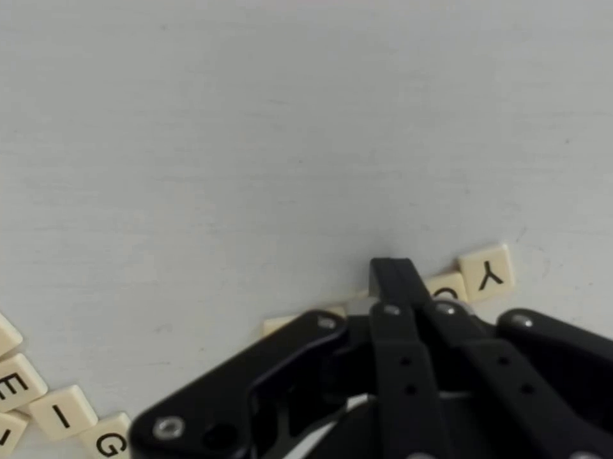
Q1. At what distance from the camera does the round-lettered tile @ 445,285 appear?
A1. 7.0 inches

Q2. Checking: how far is the surface at 485,90 from my camera right now?
A2. 6.2 inches

Q3. Between the surface at 272,352 and the surface at 357,131, what's closest to the camera?
A3. The surface at 272,352

Q4. Checking: how far is the surface at 536,95 from the round-lettered tile @ 445,285?
A4. 2.9 inches

Q5. Tell me the distance from the viewpoint to the surface at 348,40.
A5. 5.9 inches

Q6. Tell me how far into the scene the surface at 536,95 sits, measured from the camera.
A6. 6.3 inches

